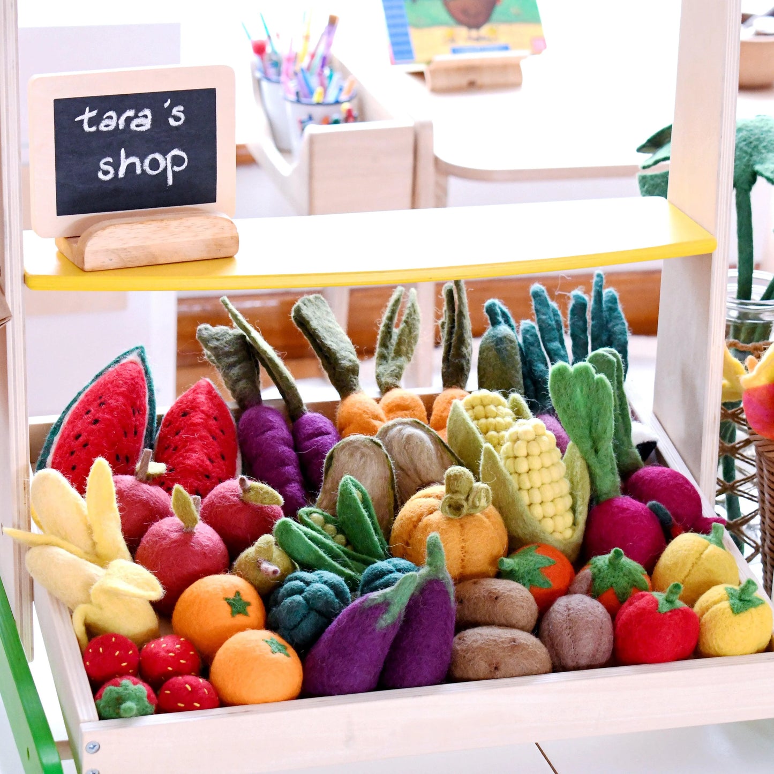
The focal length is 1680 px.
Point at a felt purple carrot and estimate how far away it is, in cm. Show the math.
Pixel: (301, 417)
Edge pixels: (224, 297), (321, 485)
Size in the image = √((321 - 224)² + (485 - 297)²) = 212 px
Physical size ≈ 15.7 cm
Depth = focal length × physical size / size in the image = 1680 × 15.7 / 212 = 124.4 cm
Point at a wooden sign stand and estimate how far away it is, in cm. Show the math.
Pixel: (151, 240)
Edge pixels: (59, 249), (237, 232)
Size in the image = √((237 - 59)² + (249 - 232)²) = 179 px
Physical size ≈ 11.5 cm
Depth = focal length × physical size / size in the image = 1680 × 11.5 / 179 = 107.9 cm
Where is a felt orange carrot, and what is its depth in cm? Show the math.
Pixel: (453, 354)
Edge pixels: (444, 439), (460, 279)
Size in the image = √((460 - 444)² + (439 - 279)²) = 161 px
Physical size ≈ 12.4 cm
Depth = focal length × physical size / size in the image = 1680 × 12.4 / 161 = 129.4 cm
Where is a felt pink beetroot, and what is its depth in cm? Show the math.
Pixel: (598, 453)
Edge pixels: (566, 363), (648, 571)
Size in the image = √((648 - 566)² + (571 - 363)²) = 224 px
Physical size ≈ 15.0 cm
Depth = focal length × physical size / size in the image = 1680 × 15.0 / 224 = 112.5 cm
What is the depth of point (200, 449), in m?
1.189
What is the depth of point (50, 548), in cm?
105.6
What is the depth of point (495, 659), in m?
1.023
